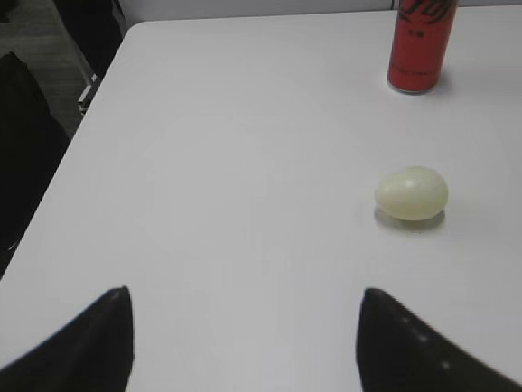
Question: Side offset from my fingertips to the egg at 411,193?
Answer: Just about 13.6 centimetres right.

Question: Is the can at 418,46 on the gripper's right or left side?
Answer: My answer: right.

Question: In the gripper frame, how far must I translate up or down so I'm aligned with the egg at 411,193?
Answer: Move 4.4 centimetres down.

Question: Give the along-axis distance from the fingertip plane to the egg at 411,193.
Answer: I'd say 23.1 centimetres.

